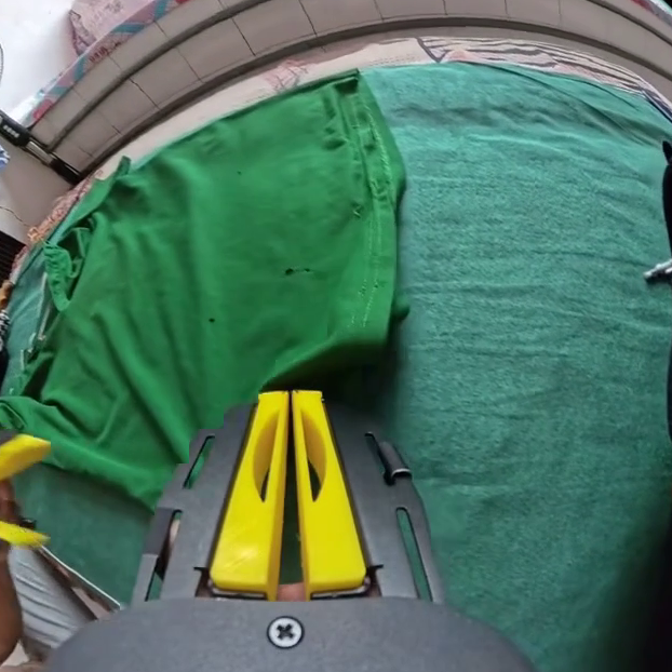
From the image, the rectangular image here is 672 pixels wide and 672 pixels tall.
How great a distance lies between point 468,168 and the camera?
347 mm

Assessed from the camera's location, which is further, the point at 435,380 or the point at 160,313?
the point at 160,313

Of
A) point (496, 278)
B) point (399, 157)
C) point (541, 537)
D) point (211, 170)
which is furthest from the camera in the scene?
point (211, 170)

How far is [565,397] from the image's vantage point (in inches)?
8.69

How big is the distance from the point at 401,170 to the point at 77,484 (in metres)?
0.68

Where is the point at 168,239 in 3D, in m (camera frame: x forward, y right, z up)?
(0.475, -0.282, 0.181)

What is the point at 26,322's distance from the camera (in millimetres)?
675

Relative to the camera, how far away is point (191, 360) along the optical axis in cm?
35.5

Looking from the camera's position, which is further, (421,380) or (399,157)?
(399,157)

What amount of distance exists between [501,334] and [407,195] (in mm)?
193

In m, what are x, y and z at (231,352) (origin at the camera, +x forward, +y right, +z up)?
(0.338, -0.120, -0.016)

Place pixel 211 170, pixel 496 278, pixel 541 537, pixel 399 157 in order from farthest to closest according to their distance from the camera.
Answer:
pixel 211 170 > pixel 399 157 > pixel 496 278 > pixel 541 537

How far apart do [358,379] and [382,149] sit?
0.33 meters

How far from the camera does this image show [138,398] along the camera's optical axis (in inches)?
14.36

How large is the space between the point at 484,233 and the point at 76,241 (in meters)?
0.89

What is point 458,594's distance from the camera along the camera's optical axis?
0.17 m

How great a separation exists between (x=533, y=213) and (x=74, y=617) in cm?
115.2

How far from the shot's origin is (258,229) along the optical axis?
1.325 feet

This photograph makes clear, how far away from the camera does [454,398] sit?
24.3 centimetres

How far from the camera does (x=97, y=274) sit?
0.52 metres

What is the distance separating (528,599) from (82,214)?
1194 mm

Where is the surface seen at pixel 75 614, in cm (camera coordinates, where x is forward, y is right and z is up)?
(33.6, -62.8, -64.3)
